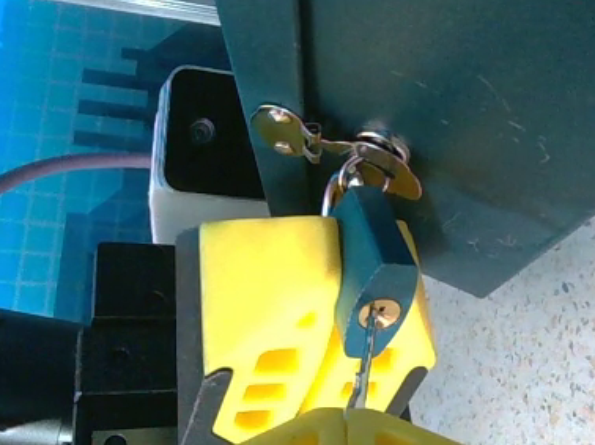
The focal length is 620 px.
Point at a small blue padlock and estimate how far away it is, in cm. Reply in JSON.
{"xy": [380, 277], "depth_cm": 11.4}
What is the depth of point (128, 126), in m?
0.816
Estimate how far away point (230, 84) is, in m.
0.201
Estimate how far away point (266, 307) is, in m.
0.123
